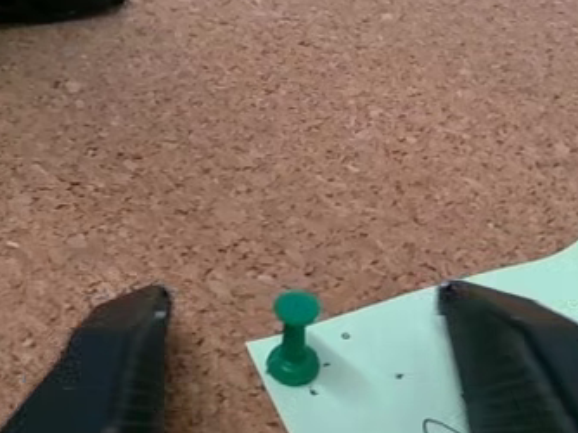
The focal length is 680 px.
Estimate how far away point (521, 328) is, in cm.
8.6
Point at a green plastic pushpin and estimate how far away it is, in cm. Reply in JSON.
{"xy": [291, 364], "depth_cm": 10.0}
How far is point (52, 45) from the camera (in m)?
0.164
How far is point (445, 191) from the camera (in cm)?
13.2
